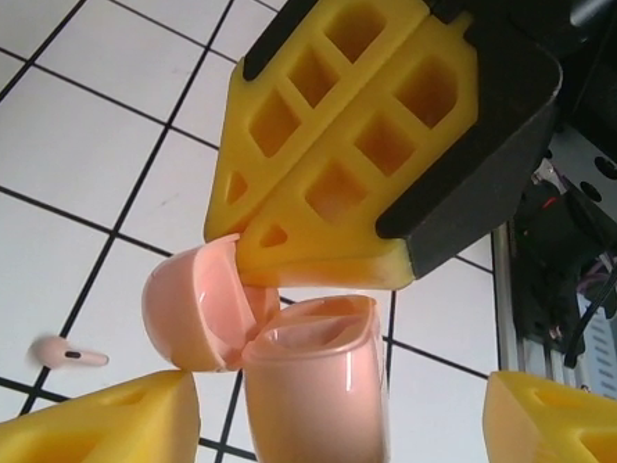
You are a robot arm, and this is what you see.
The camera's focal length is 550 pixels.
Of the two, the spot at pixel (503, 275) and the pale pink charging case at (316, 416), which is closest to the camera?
the pale pink charging case at (316, 416)
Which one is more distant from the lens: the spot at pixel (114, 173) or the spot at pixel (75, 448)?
the spot at pixel (114, 173)
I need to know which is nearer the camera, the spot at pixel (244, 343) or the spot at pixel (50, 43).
the spot at pixel (244, 343)
